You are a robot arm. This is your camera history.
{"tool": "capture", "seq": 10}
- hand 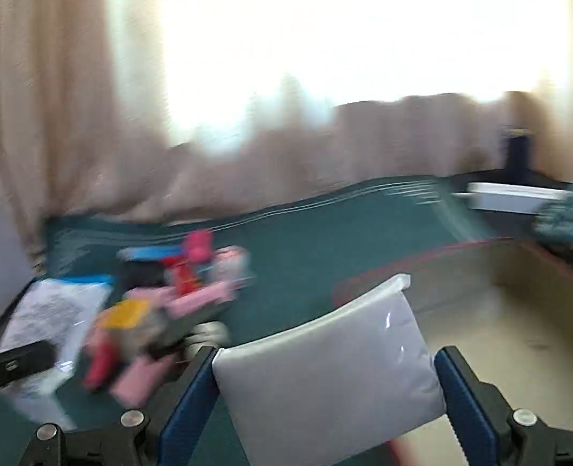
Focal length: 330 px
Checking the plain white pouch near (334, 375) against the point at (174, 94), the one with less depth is the plain white pouch near (334, 375).
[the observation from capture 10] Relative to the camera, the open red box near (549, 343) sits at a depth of 7.6 in.
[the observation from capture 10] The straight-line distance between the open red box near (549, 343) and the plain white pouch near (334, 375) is 8.9 in.
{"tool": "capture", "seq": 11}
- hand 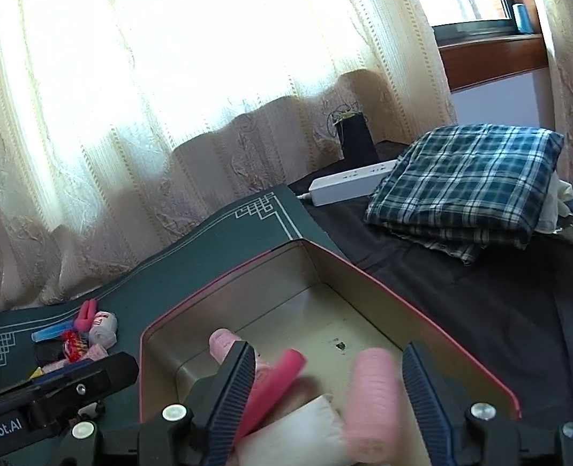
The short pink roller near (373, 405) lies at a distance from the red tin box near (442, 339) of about 2.0 in.
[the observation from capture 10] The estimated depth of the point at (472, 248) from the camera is 10.2 in.
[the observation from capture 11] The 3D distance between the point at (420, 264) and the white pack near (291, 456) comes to 8.1 in.
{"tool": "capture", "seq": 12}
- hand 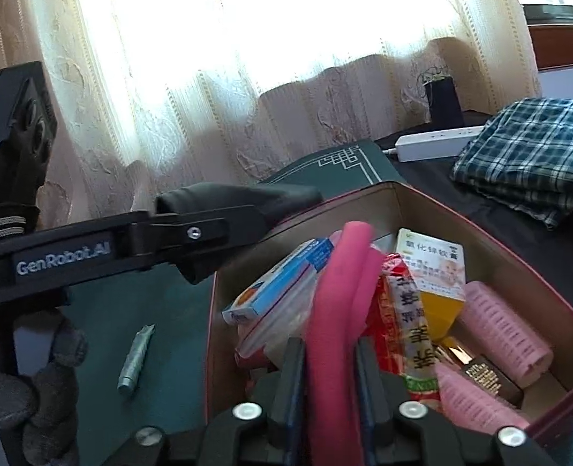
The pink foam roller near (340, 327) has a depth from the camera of 4.3 in.
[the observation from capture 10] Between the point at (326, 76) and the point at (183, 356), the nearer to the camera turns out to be the point at (183, 356).
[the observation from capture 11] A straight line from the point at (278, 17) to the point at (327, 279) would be 19.3 in long.
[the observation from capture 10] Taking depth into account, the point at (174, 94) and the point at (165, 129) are 2.5 in apart.
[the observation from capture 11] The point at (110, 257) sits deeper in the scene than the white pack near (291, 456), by 15.9 in.
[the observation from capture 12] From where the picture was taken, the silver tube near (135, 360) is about 11.8 in away.
